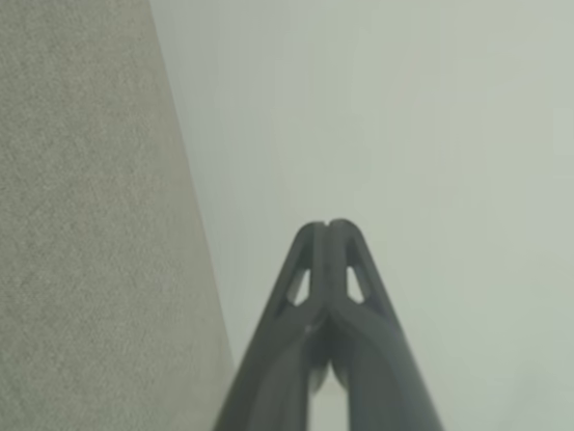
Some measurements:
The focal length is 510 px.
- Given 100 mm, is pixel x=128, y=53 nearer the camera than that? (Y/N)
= N
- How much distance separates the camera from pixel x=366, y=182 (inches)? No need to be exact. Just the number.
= 27
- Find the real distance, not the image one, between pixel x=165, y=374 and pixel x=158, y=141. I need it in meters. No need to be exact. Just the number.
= 0.17
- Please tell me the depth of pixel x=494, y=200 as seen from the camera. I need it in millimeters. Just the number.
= 670
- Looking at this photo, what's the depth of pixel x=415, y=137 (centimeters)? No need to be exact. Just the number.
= 63
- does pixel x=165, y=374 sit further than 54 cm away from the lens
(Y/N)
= N
